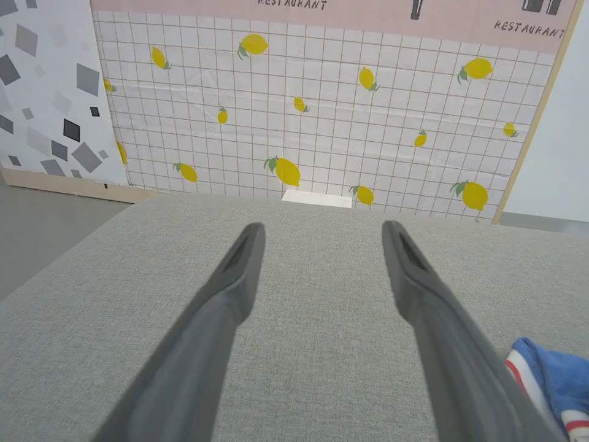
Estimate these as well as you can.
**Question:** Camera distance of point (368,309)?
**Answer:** 27 cm

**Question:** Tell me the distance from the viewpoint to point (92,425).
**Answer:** 19 cm

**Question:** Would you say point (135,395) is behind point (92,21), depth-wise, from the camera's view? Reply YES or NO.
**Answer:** NO

